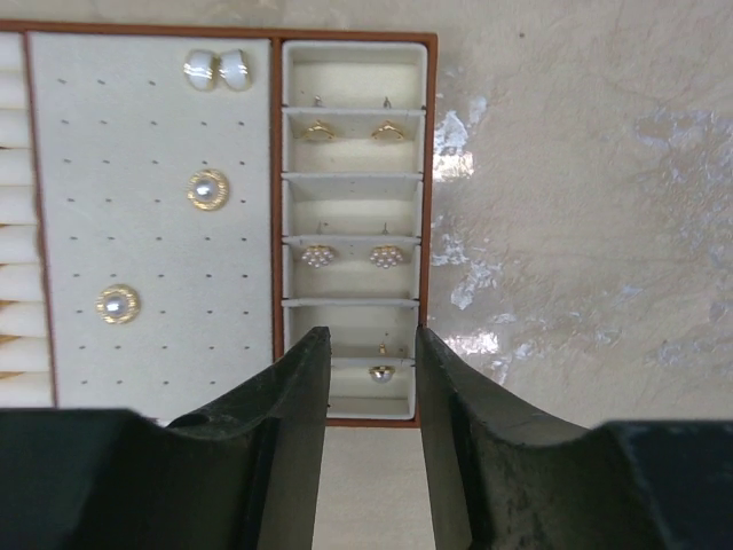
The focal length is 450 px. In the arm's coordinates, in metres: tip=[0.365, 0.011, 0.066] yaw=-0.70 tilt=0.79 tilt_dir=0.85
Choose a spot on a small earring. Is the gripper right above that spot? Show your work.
Small earring: at (381, 372)
Going straight down, the gripper lands at: (370, 313)
Error right in the image ≈ 0.005 m
Error up in the image ≈ -0.025 m
Image right, in the arm's axes = (cos(yaw), sin(yaw)) = (cos(-0.70), sin(-0.70)) = (0.765, -0.644)
Image up, in the arm's axes = (-sin(yaw), cos(yaw)) = (0.644, 0.765)
Move = error right × image right + error up × image up = 0.005 × (0.765, -0.644) + (-0.025) × (0.644, 0.765) = (-0.012, -0.022) m
New position = tip + move = (0.365, 0.011) + (-0.012, -0.022) = (0.353, -0.011) m
Length of the move = √((-0.012)² + (-0.022)²) = 0.025 m
Lined up (within 0.02 m)? 0.025 ≥ 0.02, so no
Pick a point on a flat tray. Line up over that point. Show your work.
Flat tray: at (160, 287)
Going straight down, the gripper lands at: (370, 313)
Error right in the image ≈ -0.082 m
Error up in the image ≈ 0.013 m
Image right, in the arm's axes = (cos(yaw), sin(yaw)) = (cos(-0.70), sin(-0.70)) = (0.765, -0.644)
Image up, in the arm's axes = (-sin(yaw), cos(yaw)) = (0.644, 0.765)
Move = error right × image right + error up × image up = -0.082 × (0.765, -0.644) + 0.013 × (0.644, 0.765) = (-0.054, 0.063) m
New position = tip + move = (0.365, 0.011) + (-0.054, 0.063) = (0.311, 0.074) m
Length of the move = √((-0.054)² + 0.063²) = 0.083 m
Already lined up (within 0.02 m)? 0.083 ≥ 0.02, so no
